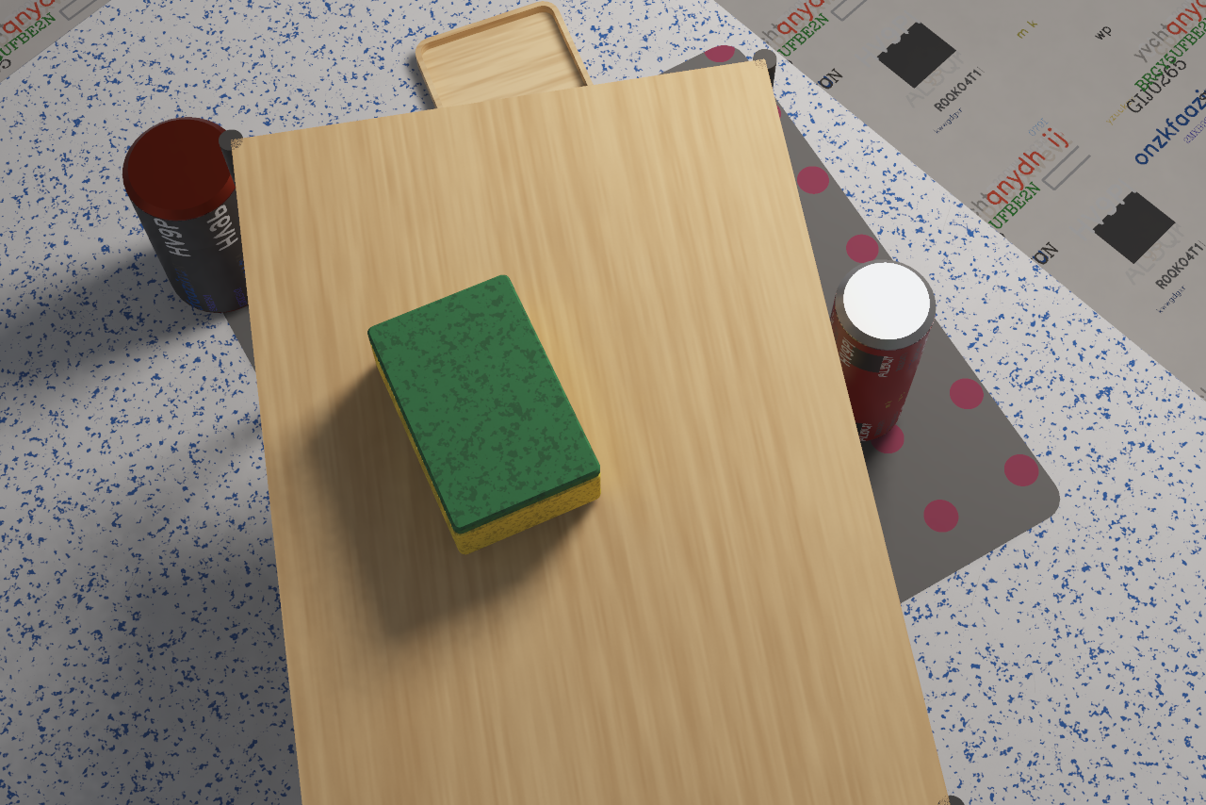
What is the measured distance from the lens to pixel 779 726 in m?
0.727

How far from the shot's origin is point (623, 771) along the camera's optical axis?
720mm

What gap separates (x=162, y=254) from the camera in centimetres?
105.4

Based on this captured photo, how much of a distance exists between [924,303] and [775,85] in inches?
10.53

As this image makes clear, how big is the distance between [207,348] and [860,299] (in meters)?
0.399

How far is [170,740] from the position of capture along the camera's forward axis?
3.310 ft

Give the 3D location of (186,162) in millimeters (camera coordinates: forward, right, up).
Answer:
(1014, -230, 132)

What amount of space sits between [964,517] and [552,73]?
386 millimetres

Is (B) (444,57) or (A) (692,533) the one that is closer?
(A) (692,533)

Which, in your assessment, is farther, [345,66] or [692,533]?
[345,66]

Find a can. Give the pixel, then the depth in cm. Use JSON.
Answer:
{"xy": [189, 211], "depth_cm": 100.3}

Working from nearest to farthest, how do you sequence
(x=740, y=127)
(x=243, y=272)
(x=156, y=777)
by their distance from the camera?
(x=740, y=127) < (x=156, y=777) < (x=243, y=272)

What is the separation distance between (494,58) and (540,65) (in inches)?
1.19

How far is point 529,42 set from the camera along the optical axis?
118.5 centimetres

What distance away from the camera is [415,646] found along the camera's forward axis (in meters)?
0.741

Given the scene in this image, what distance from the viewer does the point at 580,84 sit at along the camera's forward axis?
117.3 cm

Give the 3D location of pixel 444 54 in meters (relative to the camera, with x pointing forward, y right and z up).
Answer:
(1.183, -0.102, 0.224)

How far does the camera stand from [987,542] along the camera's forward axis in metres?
1.050
